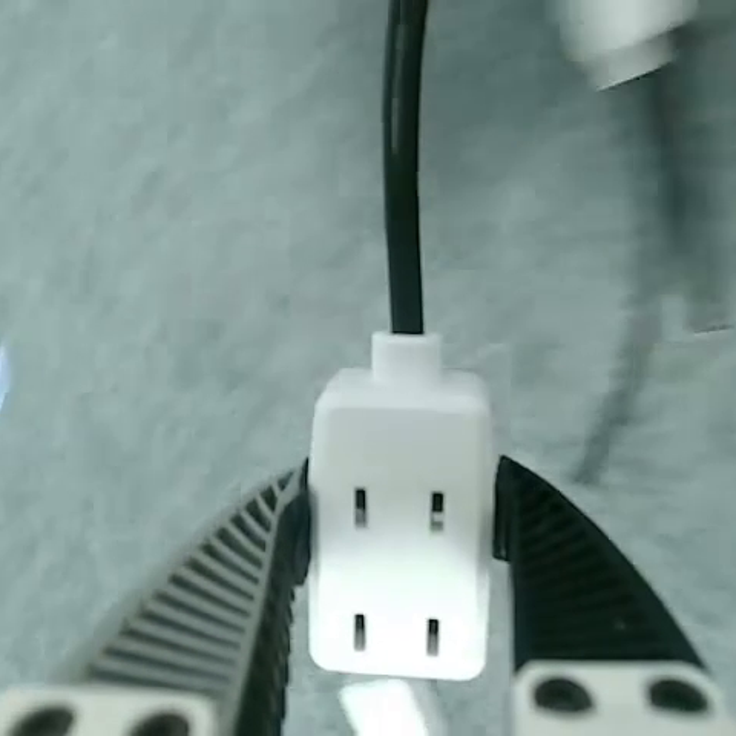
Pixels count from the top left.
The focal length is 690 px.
- How long is the white outlet socket at its longest point (centimeters)?
= 5.9
- Planning a pinch grasp on the white outlet socket: how wide is it (centimeters)?
= 3.0
